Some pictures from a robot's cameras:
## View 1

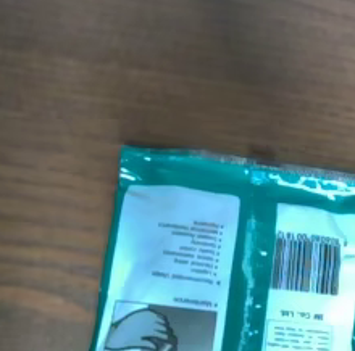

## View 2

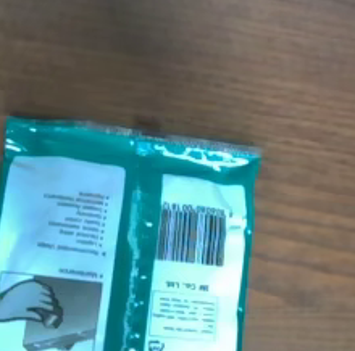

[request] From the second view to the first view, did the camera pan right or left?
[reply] Left.
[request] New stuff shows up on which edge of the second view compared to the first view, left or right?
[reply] Right.
